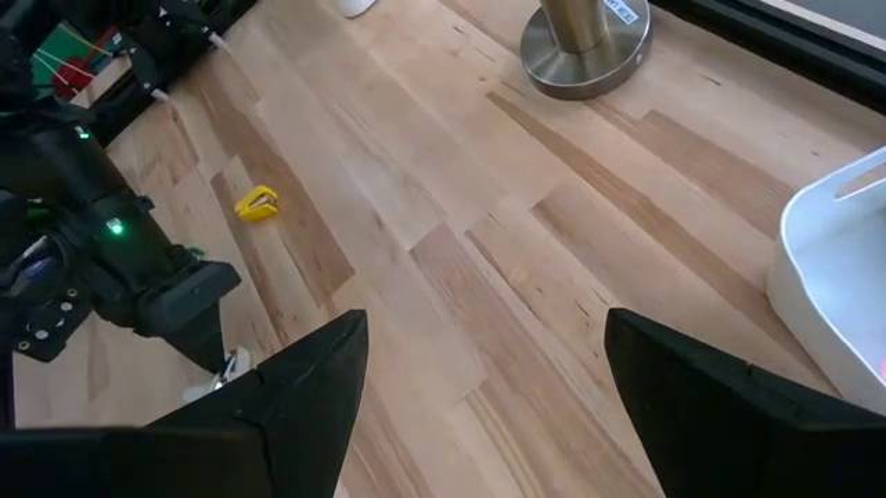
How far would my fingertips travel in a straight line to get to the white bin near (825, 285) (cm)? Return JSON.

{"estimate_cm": 22.9}

